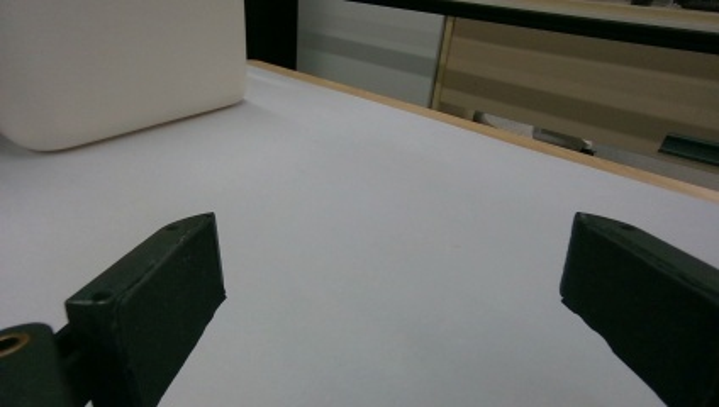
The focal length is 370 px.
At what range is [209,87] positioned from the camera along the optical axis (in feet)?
1.364

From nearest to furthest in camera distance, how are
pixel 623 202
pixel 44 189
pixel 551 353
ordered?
1. pixel 551 353
2. pixel 44 189
3. pixel 623 202

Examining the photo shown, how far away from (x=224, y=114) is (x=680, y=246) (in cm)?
45.3

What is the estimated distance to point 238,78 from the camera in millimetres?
444

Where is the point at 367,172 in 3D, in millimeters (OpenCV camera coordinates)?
(8, -28, 340)

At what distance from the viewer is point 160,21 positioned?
0.342 m

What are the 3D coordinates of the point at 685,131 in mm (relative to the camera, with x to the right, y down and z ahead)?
(1010, -221, 1129)

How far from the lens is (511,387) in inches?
6.72

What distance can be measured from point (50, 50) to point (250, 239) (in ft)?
0.736

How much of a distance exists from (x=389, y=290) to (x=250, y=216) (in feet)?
0.387

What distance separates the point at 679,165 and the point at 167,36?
4.810ft

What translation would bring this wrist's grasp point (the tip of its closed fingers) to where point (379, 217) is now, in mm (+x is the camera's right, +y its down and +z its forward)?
(6, 5, 168)

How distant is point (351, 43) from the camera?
5.386ft

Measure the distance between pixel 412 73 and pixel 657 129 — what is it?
0.870m

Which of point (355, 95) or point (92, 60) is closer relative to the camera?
point (92, 60)

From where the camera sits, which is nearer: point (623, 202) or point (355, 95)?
point (623, 202)

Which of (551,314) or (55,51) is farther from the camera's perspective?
(55,51)

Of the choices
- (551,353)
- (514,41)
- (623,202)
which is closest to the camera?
(551,353)

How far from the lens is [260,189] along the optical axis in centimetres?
30.2

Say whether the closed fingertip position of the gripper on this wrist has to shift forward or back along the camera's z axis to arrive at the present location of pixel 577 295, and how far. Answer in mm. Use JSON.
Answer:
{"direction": "back", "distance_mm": 26}

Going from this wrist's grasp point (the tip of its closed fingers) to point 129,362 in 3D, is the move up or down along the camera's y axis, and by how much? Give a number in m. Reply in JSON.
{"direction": "down", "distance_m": 0.020}

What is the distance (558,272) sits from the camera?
0.241m

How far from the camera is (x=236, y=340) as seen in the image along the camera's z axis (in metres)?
0.182

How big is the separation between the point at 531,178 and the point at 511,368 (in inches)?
8.76

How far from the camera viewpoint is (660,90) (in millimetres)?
1123

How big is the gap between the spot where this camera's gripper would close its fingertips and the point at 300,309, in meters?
0.110

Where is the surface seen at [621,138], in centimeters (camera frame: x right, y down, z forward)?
(88.9, -21.9, 123.8)
